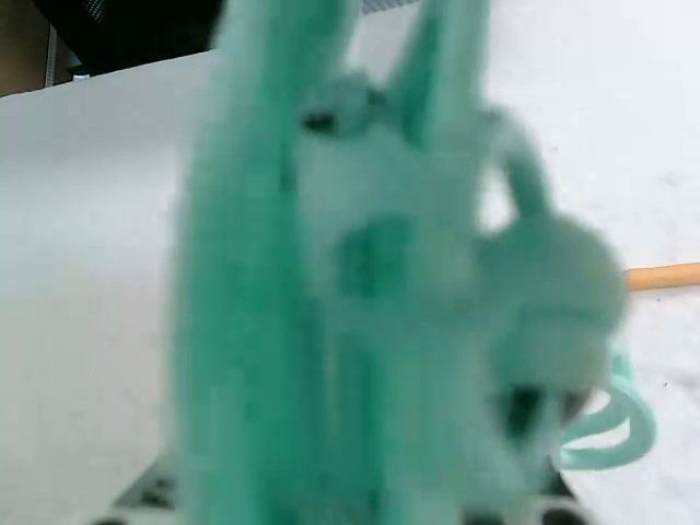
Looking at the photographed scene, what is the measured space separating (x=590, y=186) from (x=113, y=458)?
29.7 cm

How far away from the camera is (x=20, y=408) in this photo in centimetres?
25.2

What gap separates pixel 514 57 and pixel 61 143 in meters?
0.34

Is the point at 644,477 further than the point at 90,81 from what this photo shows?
No

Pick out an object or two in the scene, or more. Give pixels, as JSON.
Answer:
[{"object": "pouch", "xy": [329, 329]}]

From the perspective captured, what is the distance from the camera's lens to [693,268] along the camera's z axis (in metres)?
0.26

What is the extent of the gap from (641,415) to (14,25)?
3.683 feet

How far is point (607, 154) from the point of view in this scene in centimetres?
30.8

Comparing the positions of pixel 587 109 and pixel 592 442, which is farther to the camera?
pixel 587 109

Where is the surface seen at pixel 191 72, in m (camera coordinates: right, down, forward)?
(-0.124, -0.148, 0.389)

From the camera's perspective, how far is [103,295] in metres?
0.28

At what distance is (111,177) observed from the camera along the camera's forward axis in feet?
1.10

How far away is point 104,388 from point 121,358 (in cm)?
1.7

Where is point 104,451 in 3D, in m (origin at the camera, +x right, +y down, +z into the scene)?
(-0.117, 0.090, 0.237)

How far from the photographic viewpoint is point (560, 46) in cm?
36.8

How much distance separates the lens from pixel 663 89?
0.34 m

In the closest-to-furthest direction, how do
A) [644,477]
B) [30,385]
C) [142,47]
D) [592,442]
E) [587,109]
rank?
[592,442], [644,477], [30,385], [587,109], [142,47]

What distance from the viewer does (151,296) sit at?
281mm
